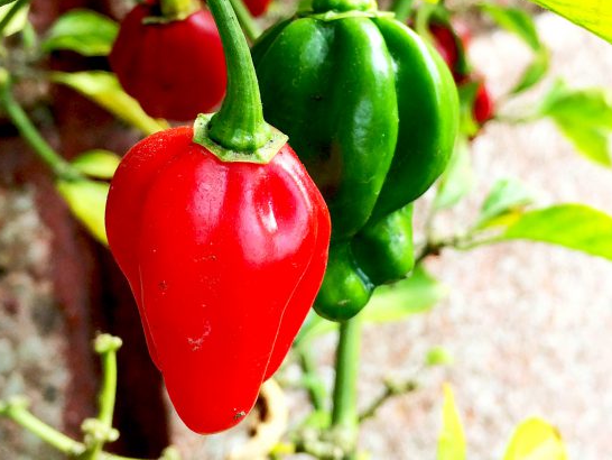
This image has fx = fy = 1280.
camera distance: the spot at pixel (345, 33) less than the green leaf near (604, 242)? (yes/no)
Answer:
yes
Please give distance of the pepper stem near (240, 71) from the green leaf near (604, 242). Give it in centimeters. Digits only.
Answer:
13.9
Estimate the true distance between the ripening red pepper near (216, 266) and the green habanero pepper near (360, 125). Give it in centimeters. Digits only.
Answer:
4.6
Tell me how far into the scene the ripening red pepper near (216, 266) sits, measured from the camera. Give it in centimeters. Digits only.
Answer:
18.6
